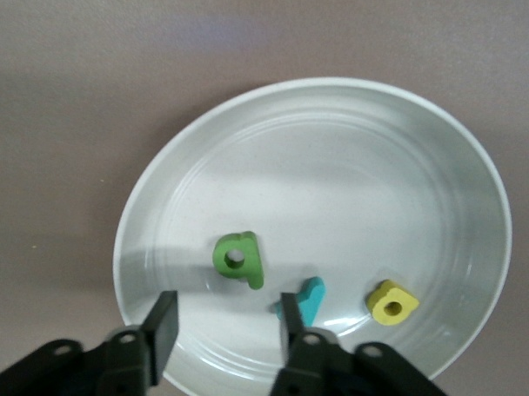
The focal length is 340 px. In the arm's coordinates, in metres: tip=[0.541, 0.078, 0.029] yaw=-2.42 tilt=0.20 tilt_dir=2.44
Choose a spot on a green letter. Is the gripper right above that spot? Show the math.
Green letter: at (239, 259)
Where the gripper would land: (231, 278)
Gap right in the image ≈ 0.005 m
Gap up in the image ≈ 0.013 m
Image right, in the arm's axes = (cos(yaw), sin(yaw)) = (cos(-2.42), sin(-2.42)) = (-0.751, -0.661)
Image up, in the arm's axes = (-sin(yaw), cos(yaw)) = (0.661, -0.751)
Move = gap right × image right + gap up × image up = 0.005 × (-0.751, -0.661) + 0.013 × (0.661, -0.751) = (0.005, -0.013) m
New position = tip + move = (0.541, 0.078) + (0.005, -0.013) = (0.546, 0.065) m
Length of the move = √(0.005² + (-0.013)²) = 0.014 m
Lined up (within 0.02 m)? 0.014 < 0.02, so yes
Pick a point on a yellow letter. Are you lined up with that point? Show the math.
Yellow letter: at (391, 301)
Where the gripper would land: (231, 278)
Gap right in the image ≈ 0.096 m
Gap up in the image ≈ -0.022 m
Image right, in the arm's axes = (cos(yaw), sin(yaw)) = (cos(-2.42), sin(-2.42)) = (-0.751, -0.661)
Image up, in the arm's axes = (-sin(yaw), cos(yaw)) = (0.661, -0.751)
Move = gap right × image right + gap up × image up = 0.096 × (-0.751, -0.661) + (-0.022) × (0.661, -0.751) = (-0.087, -0.047) m
New position = tip + move = (0.541, 0.078) + (-0.087, -0.047) = (0.454, 0.031) m
Length of the move = √((-0.087)² + (-0.047)²) = 0.099 m
Lined up (within 0.02 m)? 0.099 ≥ 0.02, so no
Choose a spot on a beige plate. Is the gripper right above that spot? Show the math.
Beige plate: at (320, 153)
Where the gripper would land: (231, 278)
Gap right in the image ≈ 0.048 m
Gap up in the image ≈ 0.071 m
Image right, in the arm's axes = (cos(yaw), sin(yaw)) = (cos(-2.42), sin(-2.42)) = (-0.751, -0.661)
Image up, in the arm's axes = (-sin(yaw), cos(yaw)) = (0.661, -0.751)
Move = gap right × image right + gap up × image up = 0.048 × (-0.751, -0.661) + 0.071 × (0.661, -0.751) = (0.011, -0.085) m
New position = tip + move = (0.541, 0.078) + (0.011, -0.085) = (0.552, -0.007) m
Length of the move = √(0.011² + (-0.085)²) = 0.086 m
Lined up (within 0.02 m)? 0.086 ≥ 0.02, so no
